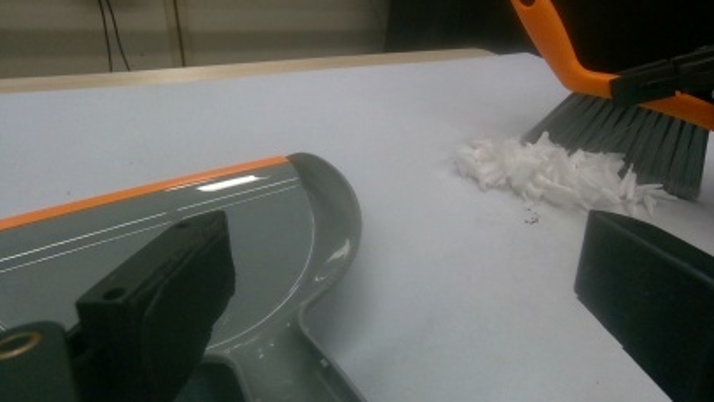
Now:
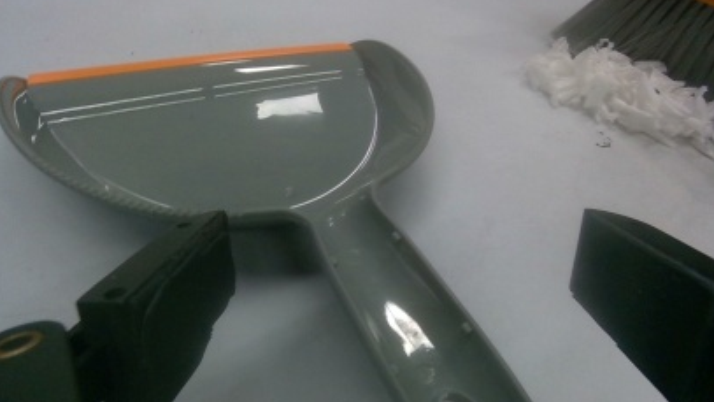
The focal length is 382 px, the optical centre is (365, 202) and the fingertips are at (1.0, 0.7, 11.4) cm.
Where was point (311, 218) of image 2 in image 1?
[235, 357]
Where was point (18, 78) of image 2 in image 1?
out of view
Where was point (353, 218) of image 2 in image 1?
[282, 347]
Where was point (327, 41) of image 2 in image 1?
[265, 156]
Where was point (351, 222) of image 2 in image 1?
[281, 350]
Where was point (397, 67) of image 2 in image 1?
[328, 174]
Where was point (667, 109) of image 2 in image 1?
[584, 182]
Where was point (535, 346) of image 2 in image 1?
out of view
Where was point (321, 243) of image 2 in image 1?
[245, 386]
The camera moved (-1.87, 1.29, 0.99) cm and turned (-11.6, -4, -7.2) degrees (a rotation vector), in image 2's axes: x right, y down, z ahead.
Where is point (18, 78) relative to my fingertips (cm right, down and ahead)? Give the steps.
Same point in image 1: out of view, so can't triangulate
Estimated depth ≈ 17.8 cm
Right of the camera = (x - centre x) · depth / focal length = (18 - 365) · 17.8 / 382 = -16.2 cm
Down from the camera = (y - centre y) · depth / focal length = (78 - 202) · 17.8 / 382 = -5.8 cm
Offset = (right, down, depth) - fingertips = (-16.2, -5.8, 17.8) - (1.0, 0.7, 11.4) = (-17.2, -6.5, 6.4) cm
Between the fingers? no
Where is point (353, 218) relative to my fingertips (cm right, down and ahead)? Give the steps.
Same point in image 1: (282, 347)
Lens distortion: small
With the camera's turn undone = (282, 347) rotated by (11.6, 4, 7.2) degrees = (301, 254)
Parallax in x = 301 - 353 = -52 px
Pixels from centre = 301 - 365 = -64 px
Depth = (focal length · move right - pixels from centre · move ahead) / parallax = (382 · (-1.87) - (-64) · 0.99) / (-52) = (-714.34 - (-63.36)) / (-52) = -650.98 / (-52) = 12.5 cm
Right of the camera = (x - centre x) · depth / focal length = (353 - 365) · 12.5 / 382 = -0.4 cm
Down from the camera = (y - centre y) · depth / focal length = (218 - 202) · 12.5 / 382 = 0.5 cm
Offset = (right, down, depth) - fingertips = (-0.4, 0.5, 12.5) - (1.0, 0.7, 11.4) = (-1.4, -0.2, 1.1) cm
Between the fingers? maybe
